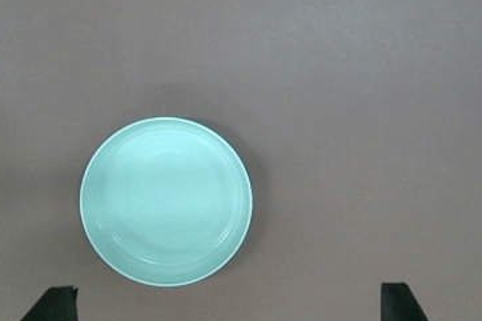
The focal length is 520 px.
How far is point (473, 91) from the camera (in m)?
0.62
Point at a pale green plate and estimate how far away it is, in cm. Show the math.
Position in the image: (165, 201)
Edge pixels: (80, 202), (253, 202)
Size in pixels = 253 − 80 = 173 px
Actual size ≈ 20.0 cm
Depth = focal length × actual size / size in pixels = 520 × 20.0 / 173 = 60.1 cm
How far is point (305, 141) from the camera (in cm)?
62.0
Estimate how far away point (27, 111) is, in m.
0.61
